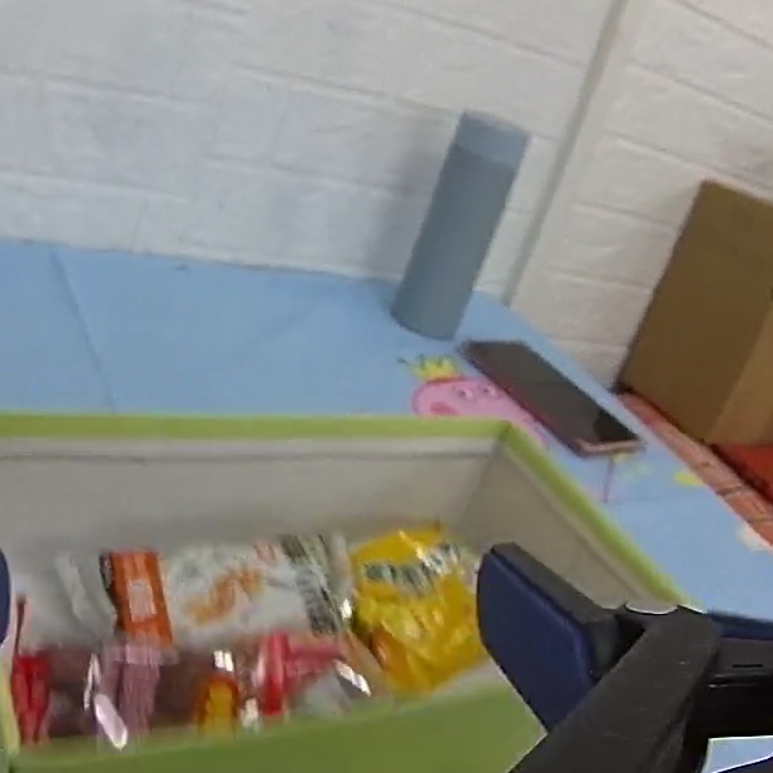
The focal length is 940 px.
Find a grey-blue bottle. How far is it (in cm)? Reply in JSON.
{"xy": [461, 223], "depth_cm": 74.0}
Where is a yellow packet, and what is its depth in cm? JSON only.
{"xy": [415, 599], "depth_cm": 39.4}
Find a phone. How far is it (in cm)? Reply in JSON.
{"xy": [549, 396], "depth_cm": 71.9}
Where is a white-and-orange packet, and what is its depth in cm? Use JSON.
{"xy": [233, 586], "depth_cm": 35.6}
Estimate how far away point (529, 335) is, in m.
0.839
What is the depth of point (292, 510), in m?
0.433
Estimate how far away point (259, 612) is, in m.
0.349
